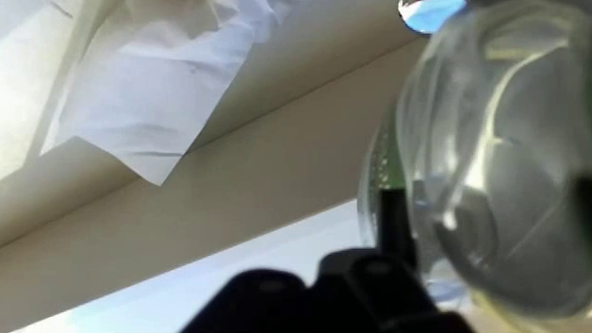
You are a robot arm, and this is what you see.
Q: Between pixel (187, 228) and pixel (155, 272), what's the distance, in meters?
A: Roughly 0.037 m in a straight line.
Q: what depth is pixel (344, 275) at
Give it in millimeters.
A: It's roughly 124 mm from the lens.
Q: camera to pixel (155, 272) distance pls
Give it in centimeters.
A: Roughly 49.7 cm from the viewpoint.
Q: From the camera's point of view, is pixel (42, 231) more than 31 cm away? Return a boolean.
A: true
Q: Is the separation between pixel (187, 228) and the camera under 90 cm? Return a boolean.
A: true
